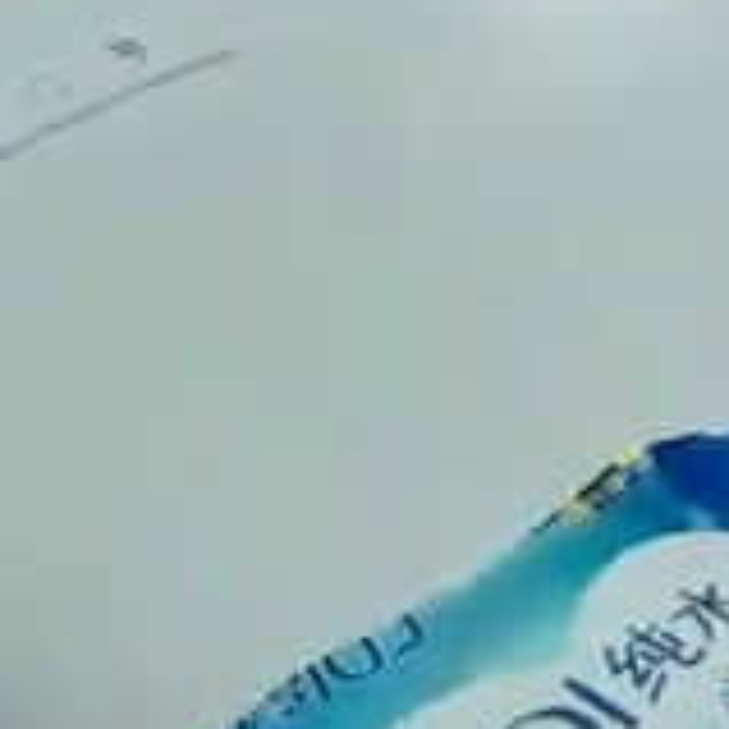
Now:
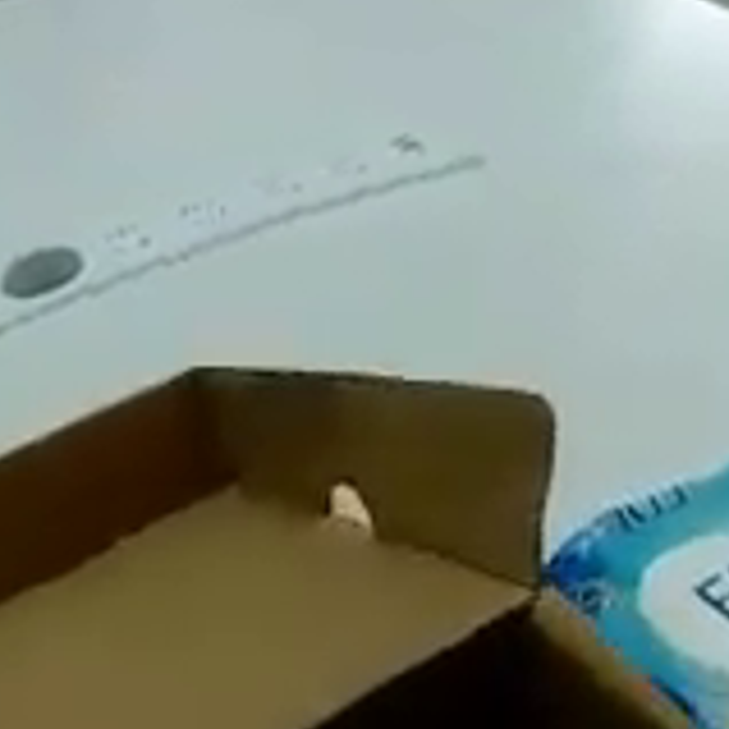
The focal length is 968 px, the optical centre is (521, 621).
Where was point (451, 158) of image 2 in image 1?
[190, 58]
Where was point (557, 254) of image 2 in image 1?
[306, 177]
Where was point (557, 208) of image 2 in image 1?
[316, 110]
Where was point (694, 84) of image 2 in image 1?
out of view
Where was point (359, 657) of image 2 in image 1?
out of view
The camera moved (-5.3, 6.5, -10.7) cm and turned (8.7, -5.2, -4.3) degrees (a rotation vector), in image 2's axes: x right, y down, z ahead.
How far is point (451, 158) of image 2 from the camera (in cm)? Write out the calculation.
Same point in image 1: (190, 58)
Lens distortion: too large to triangulate
Estimated depth ≈ 48.8 cm
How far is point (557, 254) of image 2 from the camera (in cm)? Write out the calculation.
Same point in image 1: (306, 177)
Lens distortion: too large to triangulate
Estimated depth ≈ 43.6 cm
